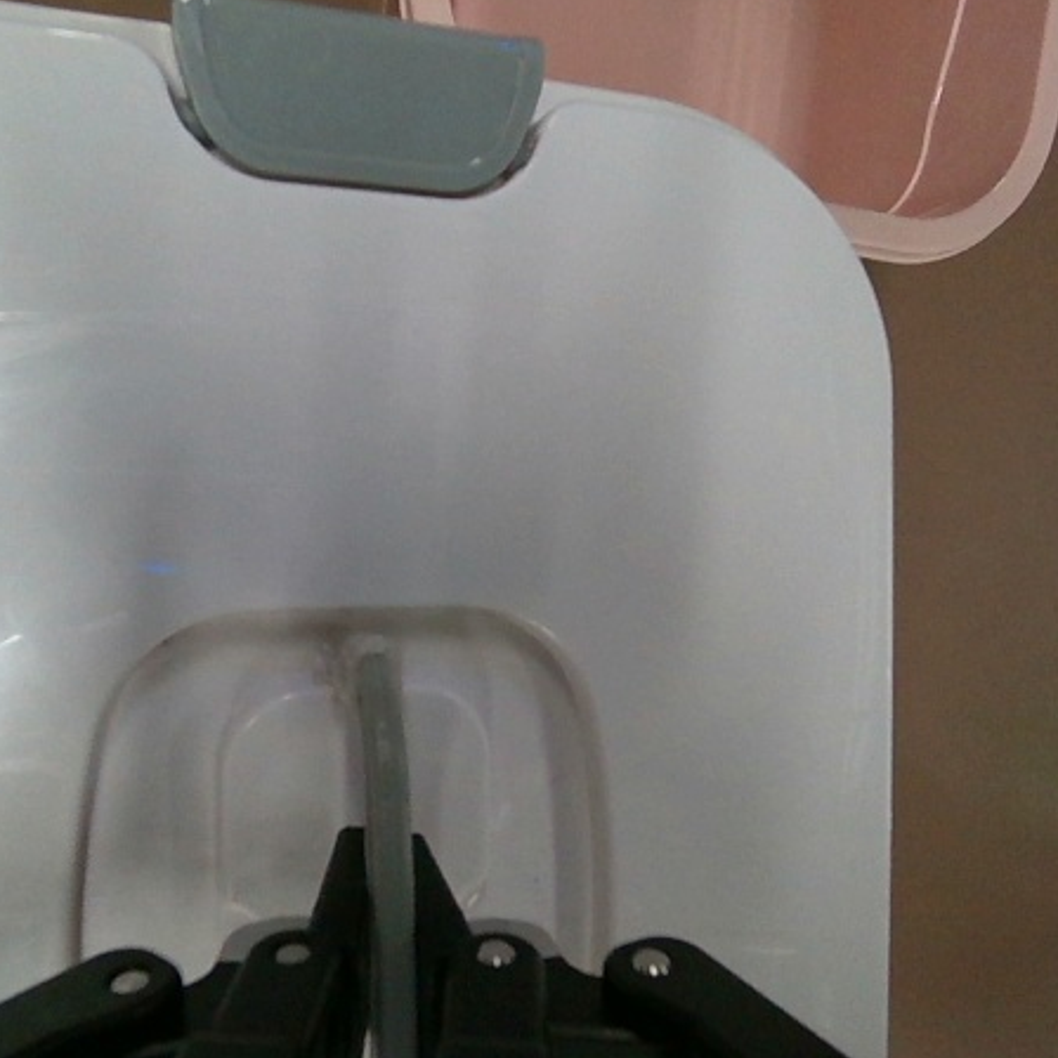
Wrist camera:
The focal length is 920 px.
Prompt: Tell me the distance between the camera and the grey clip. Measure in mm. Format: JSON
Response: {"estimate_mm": 156}

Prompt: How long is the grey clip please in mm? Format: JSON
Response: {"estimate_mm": 60}

